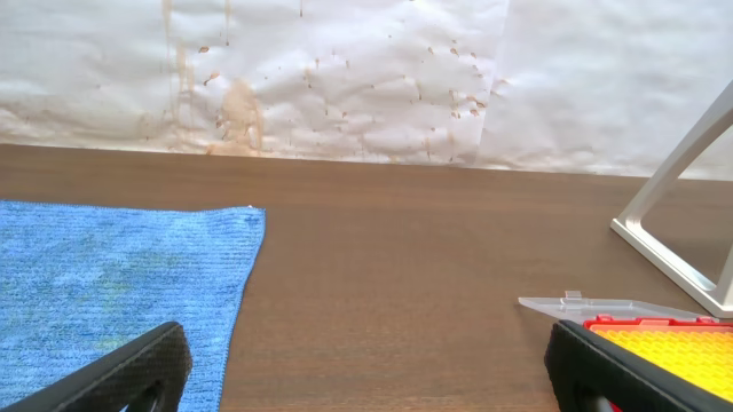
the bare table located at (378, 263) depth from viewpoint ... 39.8cm
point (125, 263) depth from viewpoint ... 35.9cm
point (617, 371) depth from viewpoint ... 6.9cm
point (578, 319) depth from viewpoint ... 34.0cm
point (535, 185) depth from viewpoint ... 60.7cm
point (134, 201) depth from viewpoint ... 46.2cm
